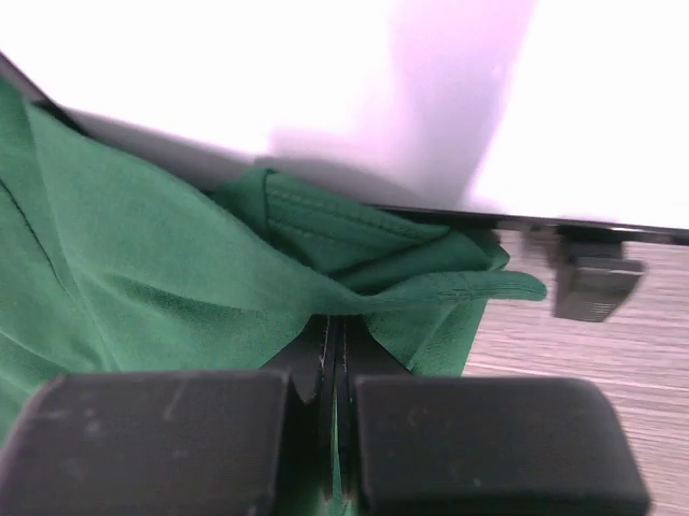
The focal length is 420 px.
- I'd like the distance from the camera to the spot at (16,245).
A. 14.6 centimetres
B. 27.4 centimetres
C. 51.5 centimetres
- A
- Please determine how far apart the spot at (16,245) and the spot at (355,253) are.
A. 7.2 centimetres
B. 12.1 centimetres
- B
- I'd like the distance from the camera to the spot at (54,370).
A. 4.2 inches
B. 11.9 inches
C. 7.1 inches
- C
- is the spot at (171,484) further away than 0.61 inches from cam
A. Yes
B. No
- A
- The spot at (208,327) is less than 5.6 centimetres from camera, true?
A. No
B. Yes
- A
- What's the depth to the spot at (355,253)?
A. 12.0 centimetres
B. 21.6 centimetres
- A
